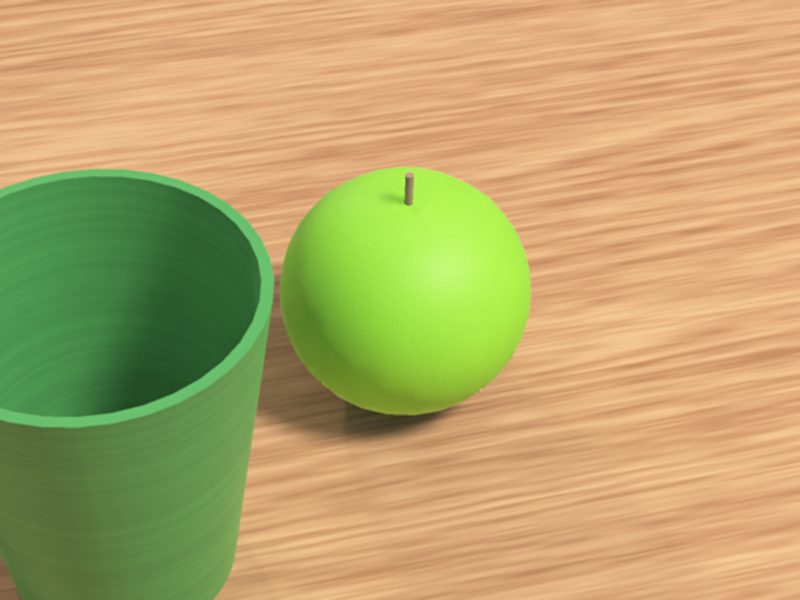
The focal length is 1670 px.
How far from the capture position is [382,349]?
45.6 cm

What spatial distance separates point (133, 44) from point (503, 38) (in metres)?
0.141

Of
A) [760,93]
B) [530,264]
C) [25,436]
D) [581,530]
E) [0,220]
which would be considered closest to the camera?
[25,436]

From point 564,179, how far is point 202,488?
0.226 metres

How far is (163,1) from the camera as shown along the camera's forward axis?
25.69 inches

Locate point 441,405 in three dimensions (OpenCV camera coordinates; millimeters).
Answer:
(12, 30, 476)

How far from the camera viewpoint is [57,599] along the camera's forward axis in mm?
424

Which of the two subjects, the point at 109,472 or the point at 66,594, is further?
the point at 66,594

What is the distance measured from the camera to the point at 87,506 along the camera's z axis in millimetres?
385

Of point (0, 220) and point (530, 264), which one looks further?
point (530, 264)

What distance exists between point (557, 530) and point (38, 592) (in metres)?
0.144

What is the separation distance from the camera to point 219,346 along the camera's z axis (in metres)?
0.436

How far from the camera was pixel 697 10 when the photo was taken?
657 millimetres

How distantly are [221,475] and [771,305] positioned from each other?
0.214 m

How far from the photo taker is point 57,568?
0.410m

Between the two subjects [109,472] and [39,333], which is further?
[39,333]

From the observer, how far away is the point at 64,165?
579 mm

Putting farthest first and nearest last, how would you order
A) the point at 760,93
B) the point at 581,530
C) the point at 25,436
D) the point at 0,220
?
the point at 760,93 → the point at 581,530 → the point at 0,220 → the point at 25,436

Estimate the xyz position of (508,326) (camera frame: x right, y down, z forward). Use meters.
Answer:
(0.031, 0.007, 0.468)

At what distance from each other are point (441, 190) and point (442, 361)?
0.162 ft

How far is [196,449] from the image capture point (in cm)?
38.5

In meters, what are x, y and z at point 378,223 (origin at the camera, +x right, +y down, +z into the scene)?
(-0.006, -0.021, 0.460)

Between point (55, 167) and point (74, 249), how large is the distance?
153 mm
